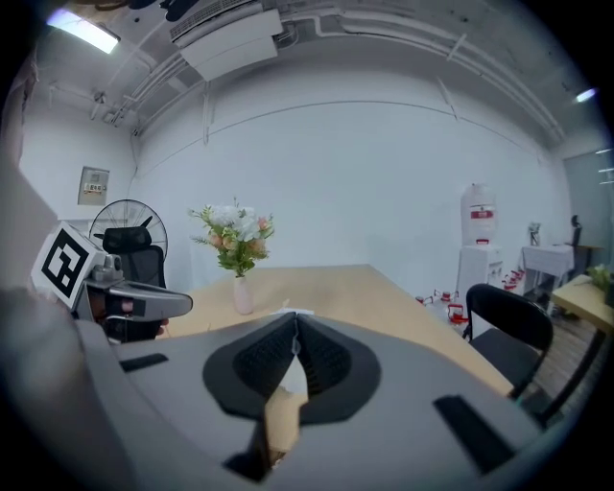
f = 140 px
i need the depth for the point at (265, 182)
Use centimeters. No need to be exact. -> 106 centimeters
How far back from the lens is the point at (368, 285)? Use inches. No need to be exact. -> 24 inches
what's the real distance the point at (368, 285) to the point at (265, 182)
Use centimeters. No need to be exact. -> 100 centimeters
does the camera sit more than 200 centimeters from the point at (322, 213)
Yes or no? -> No
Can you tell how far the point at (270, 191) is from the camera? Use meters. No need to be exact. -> 1.06 meters
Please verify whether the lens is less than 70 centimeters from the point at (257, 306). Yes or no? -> Yes
